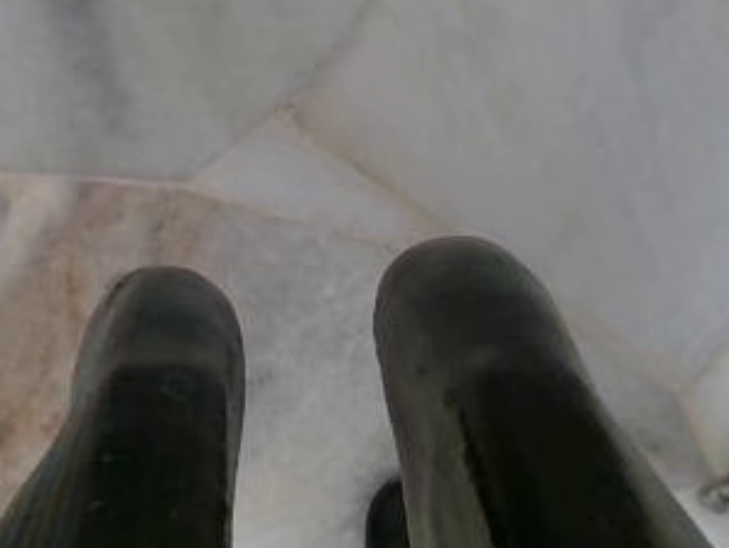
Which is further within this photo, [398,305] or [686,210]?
[686,210]

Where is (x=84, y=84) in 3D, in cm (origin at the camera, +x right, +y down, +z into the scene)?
(-18.7, -12.6, 64.9)

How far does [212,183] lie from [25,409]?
19.7 centimetres

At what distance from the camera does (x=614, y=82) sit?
2.153ft

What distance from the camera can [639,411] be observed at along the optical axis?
0.652 metres

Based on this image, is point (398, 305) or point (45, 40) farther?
point (45, 40)

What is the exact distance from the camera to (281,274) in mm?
650

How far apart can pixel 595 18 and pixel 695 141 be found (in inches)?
3.97

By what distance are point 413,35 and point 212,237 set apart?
0.609 ft

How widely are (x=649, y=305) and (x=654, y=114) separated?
0.122 m

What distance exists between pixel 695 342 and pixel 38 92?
0.457 m

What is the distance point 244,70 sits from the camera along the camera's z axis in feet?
2.136

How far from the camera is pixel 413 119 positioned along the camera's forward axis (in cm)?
65.3

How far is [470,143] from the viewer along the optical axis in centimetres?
65.4

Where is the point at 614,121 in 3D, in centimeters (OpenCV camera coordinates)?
(15.8, -9.7, 65.6)

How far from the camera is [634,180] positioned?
0.655 meters

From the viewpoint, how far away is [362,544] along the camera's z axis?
64.8cm

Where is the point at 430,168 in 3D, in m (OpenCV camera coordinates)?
(0.042, -0.068, 0.653)

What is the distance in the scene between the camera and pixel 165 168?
64.9 cm

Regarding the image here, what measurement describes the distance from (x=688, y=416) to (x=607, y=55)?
0.235 m
